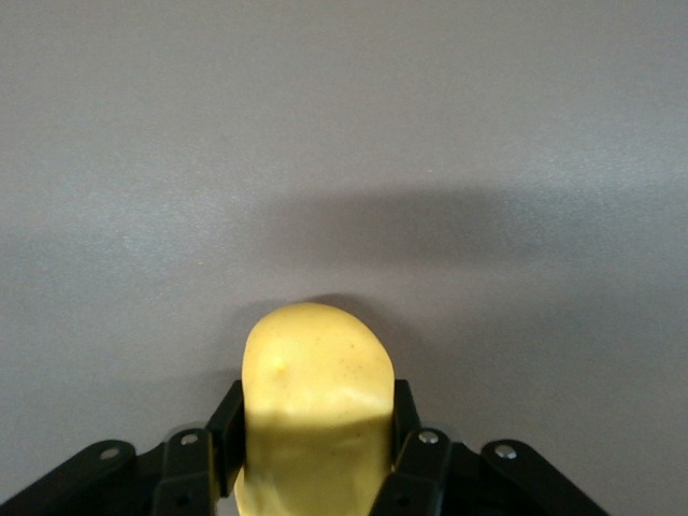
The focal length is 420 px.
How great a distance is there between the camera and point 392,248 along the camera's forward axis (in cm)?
16.3

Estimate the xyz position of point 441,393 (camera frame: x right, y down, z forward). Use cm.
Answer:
(3.8, 5.3, 16.7)

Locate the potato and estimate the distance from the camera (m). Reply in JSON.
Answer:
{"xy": [316, 398], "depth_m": 0.129}

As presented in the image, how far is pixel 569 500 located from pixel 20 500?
122 mm

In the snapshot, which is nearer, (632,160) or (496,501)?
(496,501)

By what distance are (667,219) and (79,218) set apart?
0.23 m

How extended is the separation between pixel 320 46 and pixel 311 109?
0.93 inches

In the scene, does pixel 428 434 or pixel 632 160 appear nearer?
pixel 428 434

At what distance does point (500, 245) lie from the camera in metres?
0.16

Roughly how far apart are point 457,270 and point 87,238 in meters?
0.14

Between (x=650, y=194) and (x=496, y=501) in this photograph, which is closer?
(x=496, y=501)

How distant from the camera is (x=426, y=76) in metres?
0.16

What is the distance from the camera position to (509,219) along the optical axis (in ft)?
0.53

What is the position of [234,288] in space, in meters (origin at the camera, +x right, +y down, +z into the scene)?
(-0.044, 0.010, 0.163)

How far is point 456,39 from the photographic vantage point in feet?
0.52

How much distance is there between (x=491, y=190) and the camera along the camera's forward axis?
161 millimetres

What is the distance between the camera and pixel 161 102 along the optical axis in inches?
6.22

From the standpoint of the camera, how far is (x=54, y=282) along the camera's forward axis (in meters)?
0.16
